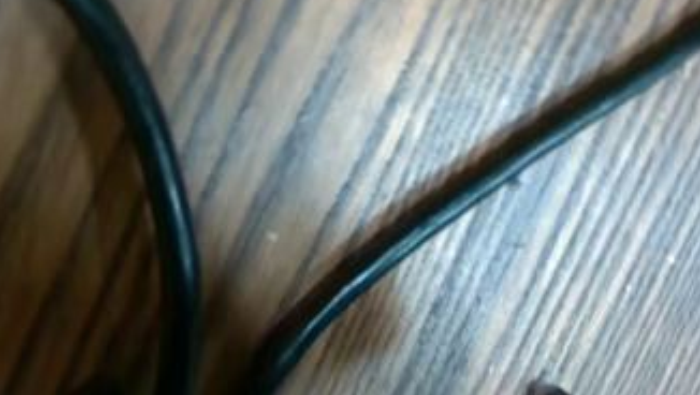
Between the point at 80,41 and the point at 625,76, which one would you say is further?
the point at 625,76

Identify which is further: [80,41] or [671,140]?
[671,140]

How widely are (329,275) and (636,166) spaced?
0.189 feet

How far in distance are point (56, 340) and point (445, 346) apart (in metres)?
0.06

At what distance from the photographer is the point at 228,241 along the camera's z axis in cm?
9.8

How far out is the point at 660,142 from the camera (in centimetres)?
12.2

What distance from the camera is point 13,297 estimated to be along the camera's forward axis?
3.53 inches

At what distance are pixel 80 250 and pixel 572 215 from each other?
0.257ft

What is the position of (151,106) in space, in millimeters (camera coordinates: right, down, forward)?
(-25, -12, 87)

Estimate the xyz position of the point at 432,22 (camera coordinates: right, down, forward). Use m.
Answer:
(0.012, -0.026, 0.101)

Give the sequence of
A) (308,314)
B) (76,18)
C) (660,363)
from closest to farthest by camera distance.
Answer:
1. (76,18)
2. (308,314)
3. (660,363)

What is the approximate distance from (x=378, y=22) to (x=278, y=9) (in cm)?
1.5

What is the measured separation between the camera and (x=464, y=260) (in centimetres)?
11.4

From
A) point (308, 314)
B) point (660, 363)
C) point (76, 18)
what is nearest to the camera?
point (76, 18)

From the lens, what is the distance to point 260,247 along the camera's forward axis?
0.329 feet

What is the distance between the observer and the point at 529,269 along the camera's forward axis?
0.12 metres

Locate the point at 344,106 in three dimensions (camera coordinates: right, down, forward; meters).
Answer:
(-0.001, -0.013, 0.099)

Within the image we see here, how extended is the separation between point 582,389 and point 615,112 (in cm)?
5.1

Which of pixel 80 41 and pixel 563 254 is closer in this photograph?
pixel 80 41

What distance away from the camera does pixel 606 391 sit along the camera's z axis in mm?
133

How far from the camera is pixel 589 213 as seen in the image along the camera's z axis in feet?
0.40

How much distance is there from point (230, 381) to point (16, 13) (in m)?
0.06

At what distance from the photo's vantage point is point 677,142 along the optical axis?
0.12 metres
